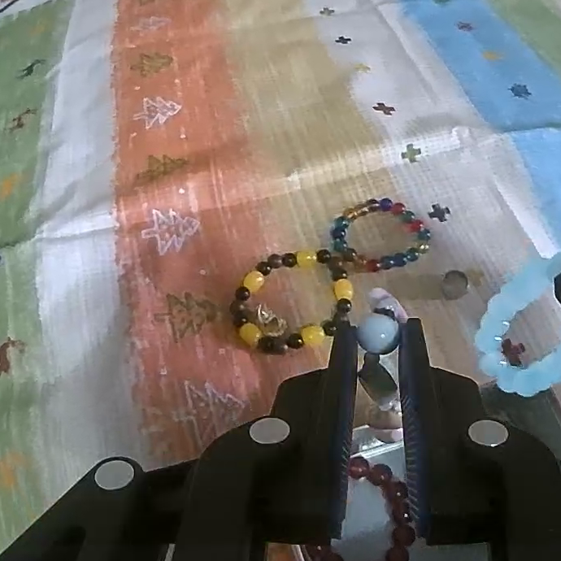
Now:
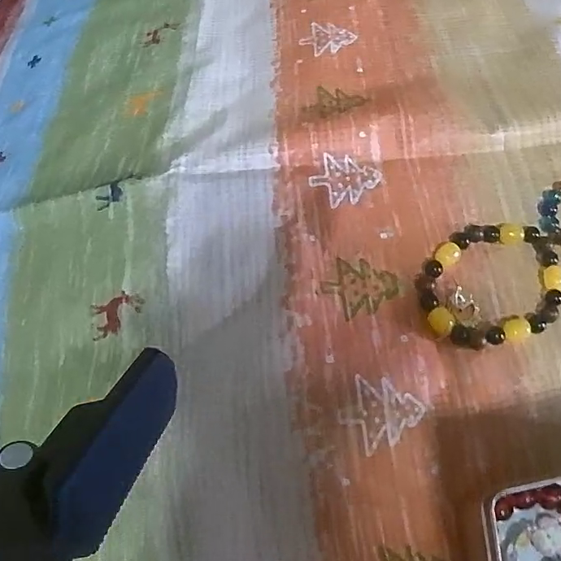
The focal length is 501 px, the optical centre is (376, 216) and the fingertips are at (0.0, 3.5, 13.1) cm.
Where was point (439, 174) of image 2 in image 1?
[246, 217]
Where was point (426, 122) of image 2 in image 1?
[233, 175]
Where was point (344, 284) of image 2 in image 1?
[173, 313]
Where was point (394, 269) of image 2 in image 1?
[212, 298]
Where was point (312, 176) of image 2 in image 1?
[144, 230]
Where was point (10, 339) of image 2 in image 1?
out of view
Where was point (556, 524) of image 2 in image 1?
[368, 490]
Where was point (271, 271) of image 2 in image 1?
[117, 311]
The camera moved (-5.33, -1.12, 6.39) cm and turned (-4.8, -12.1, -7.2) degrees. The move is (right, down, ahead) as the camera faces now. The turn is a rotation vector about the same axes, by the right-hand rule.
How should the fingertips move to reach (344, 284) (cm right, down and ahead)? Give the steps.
Same point in image 1: (173, 313)
Lens distortion: too large to triangulate
Estimated depth ≈ 25.9 cm
Right of the camera = (x - centre x) * depth / focal length = (344 - 376) * 25.9 / 501 = -1.7 cm
Down from the camera = (y - centre y) * depth / focal length = (284 - 216) * 25.9 / 501 = 3.5 cm
Offset = (right, down, depth) - fingertips = (-1.7, 3.5, 25.9) - (0.0, 3.5, 13.1) = (-1.7, 0.0, 12.8) cm
Would closing now pinch that exact spot? no
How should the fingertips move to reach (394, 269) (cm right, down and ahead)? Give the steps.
Same point in image 1: (212, 298)
Lens distortion: too large to triangulate
Estimated depth ≈ 26.5 cm
Right of the camera = (x - centre x) * depth / focal length = (394 - 376) * 26.5 / 501 = 1.0 cm
Down from the camera = (y - centre y) * depth / focal length = (269 - 216) * 26.5 / 501 = 2.8 cm
Offset = (right, down, depth) - fingertips = (1.0, 2.8, 26.5) - (0.0, 3.5, 13.1) = (1.0, -0.7, 13.4) cm
Would closing now pinch that exact spot? no
